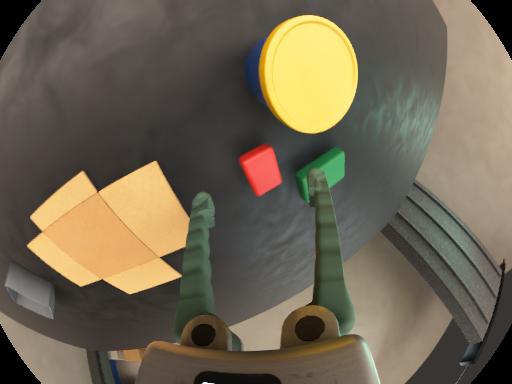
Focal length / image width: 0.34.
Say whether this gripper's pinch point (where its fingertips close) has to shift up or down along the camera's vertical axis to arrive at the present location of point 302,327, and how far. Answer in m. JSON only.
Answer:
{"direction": "down", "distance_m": 0.043}

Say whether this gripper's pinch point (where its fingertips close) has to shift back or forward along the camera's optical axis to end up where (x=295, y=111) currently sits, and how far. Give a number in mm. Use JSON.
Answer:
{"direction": "back", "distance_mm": 51}

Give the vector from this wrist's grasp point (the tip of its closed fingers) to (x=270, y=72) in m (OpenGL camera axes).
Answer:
(0.007, 0.076, 0.079)

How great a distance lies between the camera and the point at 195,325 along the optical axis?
0.152ft

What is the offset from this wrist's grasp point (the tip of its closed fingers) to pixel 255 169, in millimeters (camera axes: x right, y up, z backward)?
(-3, 23, -19)

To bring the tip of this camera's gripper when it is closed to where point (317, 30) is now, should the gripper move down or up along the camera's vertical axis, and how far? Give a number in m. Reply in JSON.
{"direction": "up", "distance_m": 0.120}

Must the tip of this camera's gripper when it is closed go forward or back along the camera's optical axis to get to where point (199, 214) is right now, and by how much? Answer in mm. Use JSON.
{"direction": "back", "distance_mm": 37}

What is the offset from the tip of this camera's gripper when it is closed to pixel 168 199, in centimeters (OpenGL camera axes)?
(-10.2, -1.0, -0.7)

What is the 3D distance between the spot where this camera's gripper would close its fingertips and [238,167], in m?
0.047

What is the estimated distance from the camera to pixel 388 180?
497 millimetres

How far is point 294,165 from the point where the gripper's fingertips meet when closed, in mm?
94

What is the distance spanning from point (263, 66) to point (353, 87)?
0.099 m

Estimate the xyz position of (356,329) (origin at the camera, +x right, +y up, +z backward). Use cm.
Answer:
(146.8, -200.9, -166.2)

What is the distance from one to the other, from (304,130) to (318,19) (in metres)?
0.096

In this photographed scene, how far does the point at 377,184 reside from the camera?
17.90 inches

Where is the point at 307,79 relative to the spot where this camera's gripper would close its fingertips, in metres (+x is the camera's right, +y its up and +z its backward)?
(0.036, 0.084, 0.064)

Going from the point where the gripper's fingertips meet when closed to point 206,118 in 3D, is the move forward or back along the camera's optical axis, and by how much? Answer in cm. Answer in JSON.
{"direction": "back", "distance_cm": 2.1}

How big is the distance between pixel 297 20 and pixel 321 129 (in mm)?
96

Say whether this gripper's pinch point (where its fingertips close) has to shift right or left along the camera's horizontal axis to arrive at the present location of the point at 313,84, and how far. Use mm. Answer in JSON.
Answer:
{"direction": "right", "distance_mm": 43}

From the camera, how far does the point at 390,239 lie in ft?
4.159
